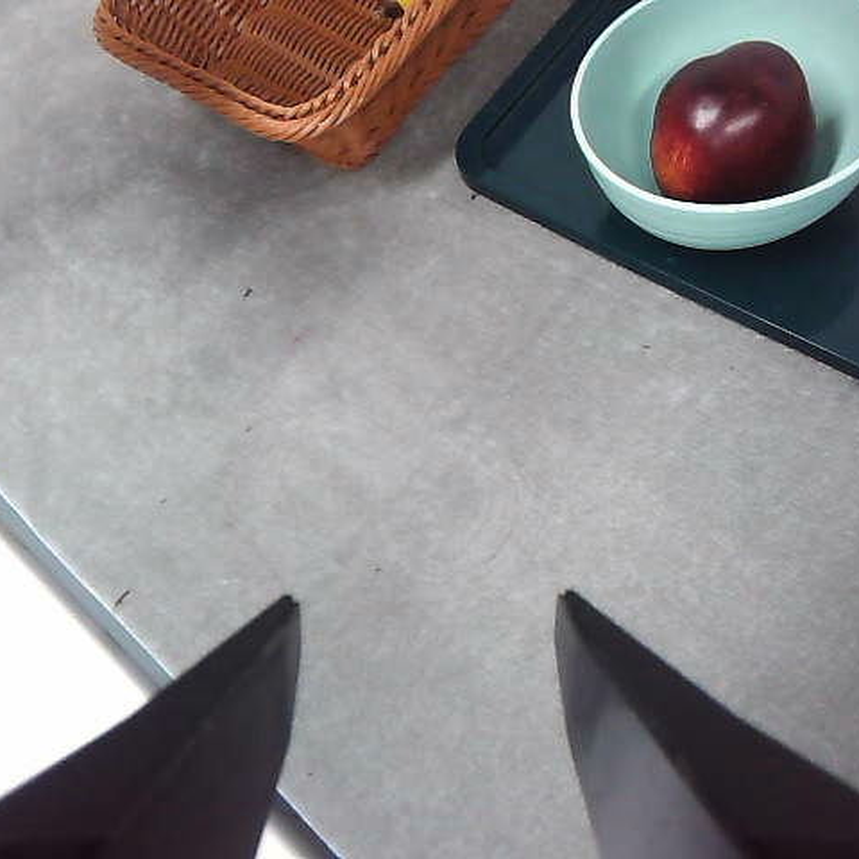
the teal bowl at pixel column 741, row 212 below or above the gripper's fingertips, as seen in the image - above
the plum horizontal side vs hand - right
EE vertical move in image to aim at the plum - up
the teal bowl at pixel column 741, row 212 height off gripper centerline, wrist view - 1.6 inches up
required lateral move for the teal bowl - right
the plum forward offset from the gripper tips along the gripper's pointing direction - 8.5 inches
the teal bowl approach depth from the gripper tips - 7.4 inches
